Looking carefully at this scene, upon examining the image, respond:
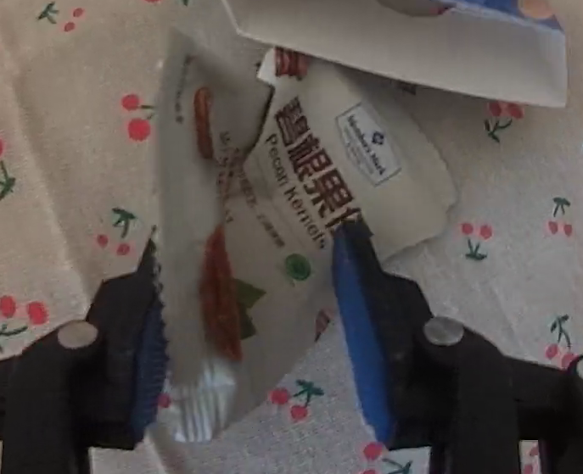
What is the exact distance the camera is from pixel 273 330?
0.410 feet

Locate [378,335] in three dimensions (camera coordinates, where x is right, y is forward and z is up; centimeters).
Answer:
(1.5, 8.9, -1.7)

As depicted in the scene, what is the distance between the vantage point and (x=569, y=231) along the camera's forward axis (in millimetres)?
147

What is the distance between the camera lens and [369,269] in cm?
10.6

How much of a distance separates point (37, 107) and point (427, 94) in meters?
0.11

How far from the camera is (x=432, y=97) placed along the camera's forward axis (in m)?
0.15

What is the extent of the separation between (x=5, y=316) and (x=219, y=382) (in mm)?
59

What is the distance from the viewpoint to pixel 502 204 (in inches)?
5.72

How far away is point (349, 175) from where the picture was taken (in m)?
0.13

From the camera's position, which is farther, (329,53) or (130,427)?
(329,53)

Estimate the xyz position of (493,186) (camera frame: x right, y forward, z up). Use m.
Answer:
(0.059, 0.146, 0.013)

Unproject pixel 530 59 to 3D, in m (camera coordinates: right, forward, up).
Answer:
(0.061, 0.115, 0.041)

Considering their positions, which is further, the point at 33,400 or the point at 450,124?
the point at 450,124

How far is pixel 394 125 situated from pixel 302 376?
0.225ft

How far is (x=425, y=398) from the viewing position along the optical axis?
80 millimetres

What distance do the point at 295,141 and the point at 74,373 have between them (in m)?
0.08

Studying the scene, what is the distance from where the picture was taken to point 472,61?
11.5 cm

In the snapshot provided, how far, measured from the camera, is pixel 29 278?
11.9cm

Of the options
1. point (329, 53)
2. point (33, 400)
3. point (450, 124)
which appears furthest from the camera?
point (450, 124)

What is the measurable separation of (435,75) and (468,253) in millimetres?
52

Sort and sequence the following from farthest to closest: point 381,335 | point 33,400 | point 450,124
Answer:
point 450,124
point 381,335
point 33,400

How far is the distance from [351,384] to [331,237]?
3.9 cm

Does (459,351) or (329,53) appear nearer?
(459,351)
